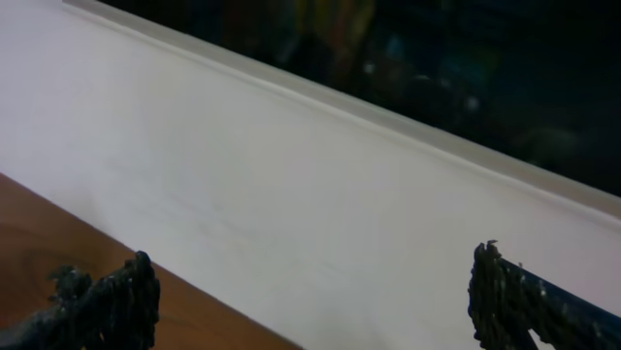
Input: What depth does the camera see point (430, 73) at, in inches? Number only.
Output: 20.5
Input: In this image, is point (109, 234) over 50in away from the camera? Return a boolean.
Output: False
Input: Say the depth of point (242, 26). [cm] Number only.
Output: 61.3
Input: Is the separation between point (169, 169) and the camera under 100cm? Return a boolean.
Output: True
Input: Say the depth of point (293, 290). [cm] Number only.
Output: 47.4
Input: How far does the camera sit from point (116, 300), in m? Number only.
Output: 0.078
